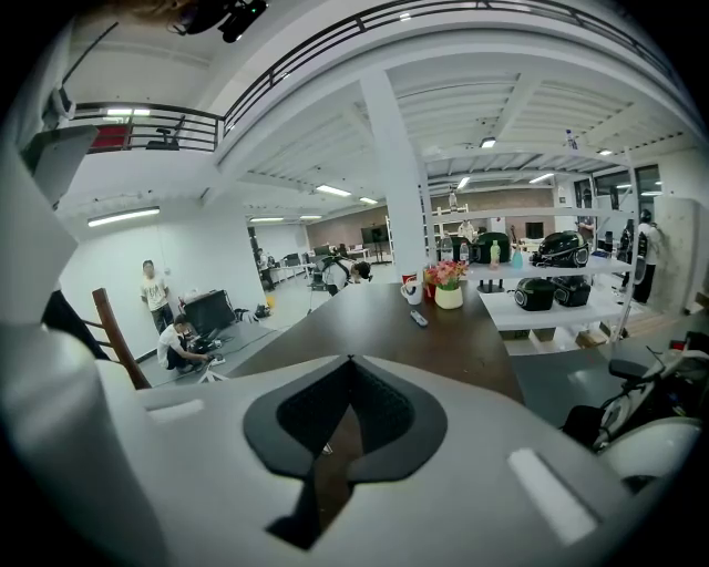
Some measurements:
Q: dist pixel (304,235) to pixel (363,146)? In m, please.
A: About 3.76 m.
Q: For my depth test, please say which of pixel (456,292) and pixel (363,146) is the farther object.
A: Pixel (363,146).
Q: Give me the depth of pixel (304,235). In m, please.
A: About 5.43 m.
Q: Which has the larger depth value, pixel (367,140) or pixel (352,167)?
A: Pixel (352,167).
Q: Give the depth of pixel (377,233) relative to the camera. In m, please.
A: About 5.12 m.
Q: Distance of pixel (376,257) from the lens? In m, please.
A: About 5.64 m.
